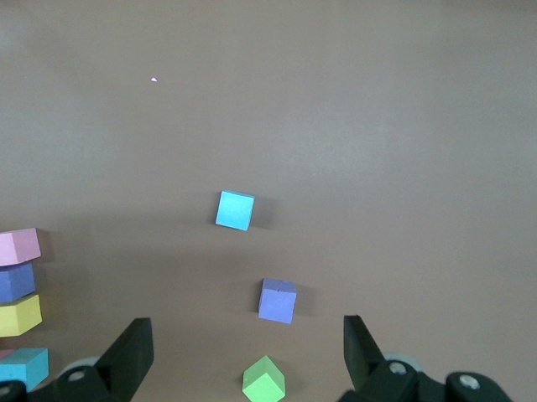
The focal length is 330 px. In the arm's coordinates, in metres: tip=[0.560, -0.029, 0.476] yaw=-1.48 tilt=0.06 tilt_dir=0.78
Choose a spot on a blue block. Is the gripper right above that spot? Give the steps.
Blue block: pixel (278, 293)
Going straight down, the gripper lands at: (271, 215)
Offset right in the image ≈ 0.013 m
Offset up in the image ≈ -0.139 m
Image right, in the arm's axes = (cos(yaw), sin(yaw)) = (cos(-1.48), sin(-1.48)) = (0.091, -0.996)
Image up, in the arm's axes = (-sin(yaw), cos(yaw)) = (0.996, 0.091)
Move = offset right * image right + offset up * image up = 0.013 * (0.091, -0.996) + (-0.139) * (0.996, 0.091) = (-0.137, -0.026) m
New position = tip + move = (0.560, -0.029) + (-0.137, -0.026) = (0.423, -0.055) m
Distance to move = sqrt((-0.137)^2 + (-0.026)^2) = 0.139 m
Lined up (within 0.02 m)? 0.139 >= 0.02, so no
